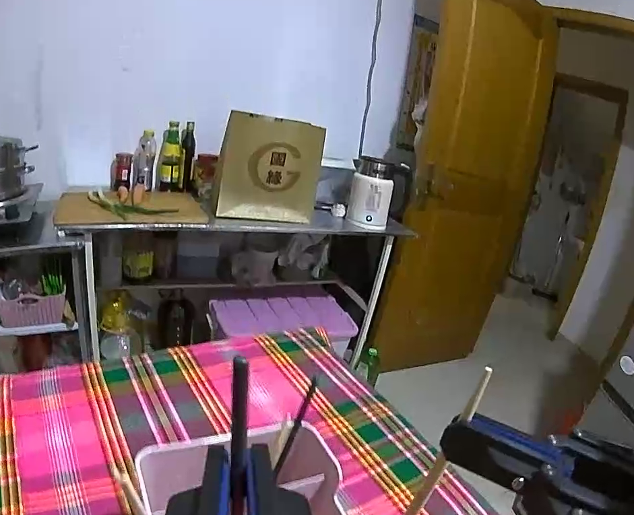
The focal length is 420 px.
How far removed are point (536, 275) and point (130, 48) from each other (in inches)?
152.72

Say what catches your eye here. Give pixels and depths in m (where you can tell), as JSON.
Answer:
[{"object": "gold box", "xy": [271, 167], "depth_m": 1.183}, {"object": "dark chopstick", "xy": [239, 406]}, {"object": "yellow wooden door", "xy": [476, 157], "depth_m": 1.650}, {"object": "white kettle", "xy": [372, 190], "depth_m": 1.374}]

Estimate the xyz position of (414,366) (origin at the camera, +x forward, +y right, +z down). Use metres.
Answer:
(1.986, 0.496, 0.520)

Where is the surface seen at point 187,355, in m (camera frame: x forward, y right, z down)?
(0.594, -0.196, 0.147)

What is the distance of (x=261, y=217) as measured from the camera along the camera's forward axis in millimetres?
1253

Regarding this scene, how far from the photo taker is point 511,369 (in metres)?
2.24

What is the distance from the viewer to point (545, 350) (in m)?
2.64

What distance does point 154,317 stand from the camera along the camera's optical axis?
156.4 cm

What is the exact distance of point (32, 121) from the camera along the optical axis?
3.802ft

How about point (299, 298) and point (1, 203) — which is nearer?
point (1, 203)

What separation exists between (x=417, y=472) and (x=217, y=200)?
96.1cm

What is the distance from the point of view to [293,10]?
144.6 cm

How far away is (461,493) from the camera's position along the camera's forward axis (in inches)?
17.46

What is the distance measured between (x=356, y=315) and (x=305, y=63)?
104.3 cm

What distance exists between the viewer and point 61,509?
0.30 metres

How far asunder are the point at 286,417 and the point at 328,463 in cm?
23.2

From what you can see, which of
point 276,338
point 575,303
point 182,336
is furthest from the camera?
point 575,303

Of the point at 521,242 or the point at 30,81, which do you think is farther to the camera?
the point at 521,242
